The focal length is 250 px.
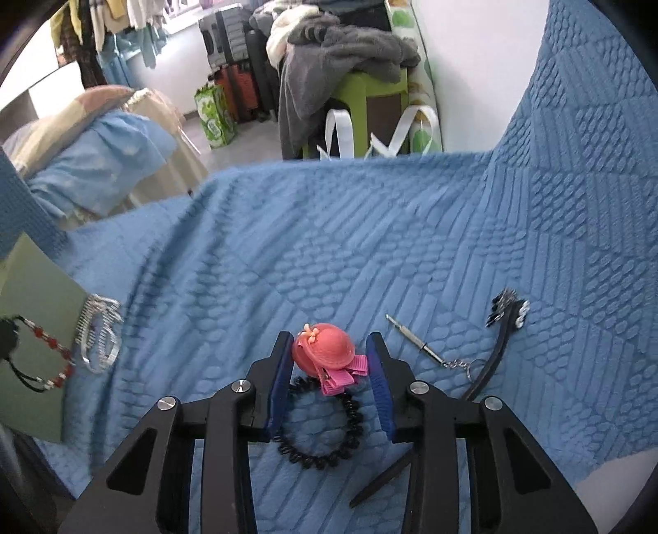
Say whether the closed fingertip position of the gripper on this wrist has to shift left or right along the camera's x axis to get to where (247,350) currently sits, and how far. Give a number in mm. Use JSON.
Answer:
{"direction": "left", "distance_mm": 51}

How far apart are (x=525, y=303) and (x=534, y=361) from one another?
43 mm

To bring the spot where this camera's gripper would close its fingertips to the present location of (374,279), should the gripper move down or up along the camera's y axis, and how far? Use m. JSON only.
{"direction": "up", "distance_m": 0.033}

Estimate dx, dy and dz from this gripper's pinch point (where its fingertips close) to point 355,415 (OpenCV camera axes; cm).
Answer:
(1.5, 4.1, -0.7)

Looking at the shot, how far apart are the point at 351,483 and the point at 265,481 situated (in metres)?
0.05

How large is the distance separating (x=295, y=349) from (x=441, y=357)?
91 mm

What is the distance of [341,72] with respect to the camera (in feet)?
1.31

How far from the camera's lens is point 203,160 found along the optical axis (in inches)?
45.31

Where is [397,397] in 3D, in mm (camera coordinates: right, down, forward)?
(23, 41, 74)

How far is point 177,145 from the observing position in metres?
0.64

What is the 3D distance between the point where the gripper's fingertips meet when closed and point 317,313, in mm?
35

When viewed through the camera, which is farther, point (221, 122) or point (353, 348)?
point (221, 122)

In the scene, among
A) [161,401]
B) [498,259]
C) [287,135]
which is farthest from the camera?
[287,135]

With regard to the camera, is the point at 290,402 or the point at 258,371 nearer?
the point at 258,371

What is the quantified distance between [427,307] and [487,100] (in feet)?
1.56

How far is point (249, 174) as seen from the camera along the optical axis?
250 mm

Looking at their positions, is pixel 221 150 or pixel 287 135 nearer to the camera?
pixel 287 135

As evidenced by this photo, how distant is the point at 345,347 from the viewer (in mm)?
109

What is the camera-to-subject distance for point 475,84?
350mm

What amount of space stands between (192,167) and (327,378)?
903mm

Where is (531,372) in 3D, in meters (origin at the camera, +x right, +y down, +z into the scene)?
(0.143, 0.068, 0.122)

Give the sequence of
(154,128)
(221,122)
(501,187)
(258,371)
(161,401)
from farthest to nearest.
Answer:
1. (221,122)
2. (154,128)
3. (501,187)
4. (258,371)
5. (161,401)

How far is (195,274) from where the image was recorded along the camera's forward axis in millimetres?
181

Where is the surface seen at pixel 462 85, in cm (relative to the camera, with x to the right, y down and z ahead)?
(31.8, -44.2, 40.1)

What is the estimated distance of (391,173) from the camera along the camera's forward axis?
240mm

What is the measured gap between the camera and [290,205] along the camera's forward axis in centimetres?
21.9

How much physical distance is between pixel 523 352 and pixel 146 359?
271mm
